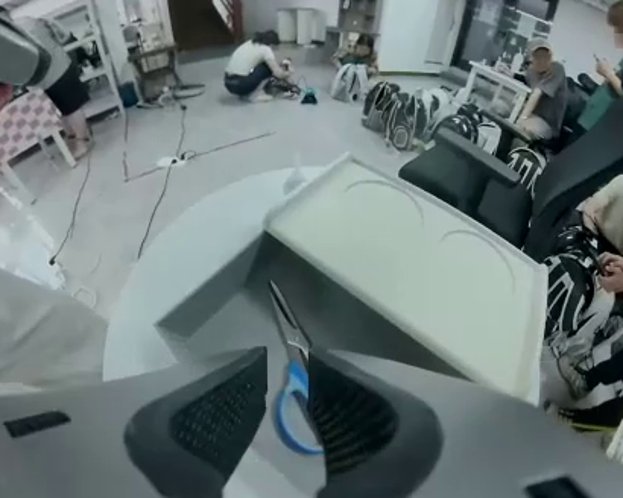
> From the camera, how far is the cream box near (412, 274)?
It's about 0.16 m away.
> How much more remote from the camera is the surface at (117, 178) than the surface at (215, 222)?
0.97 m behind.
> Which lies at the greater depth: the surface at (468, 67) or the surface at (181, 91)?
It would be the surface at (468, 67).
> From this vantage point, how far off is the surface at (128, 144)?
Its depth is about 1.49 m.
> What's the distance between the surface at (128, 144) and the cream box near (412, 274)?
Looks like 2.28 m.
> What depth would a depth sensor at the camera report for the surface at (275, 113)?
The surface at (275, 113) sits about 1.90 m away.
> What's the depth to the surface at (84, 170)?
1.27 m from the camera.
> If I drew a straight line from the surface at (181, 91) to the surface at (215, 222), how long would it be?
Roughly 2.92 m.
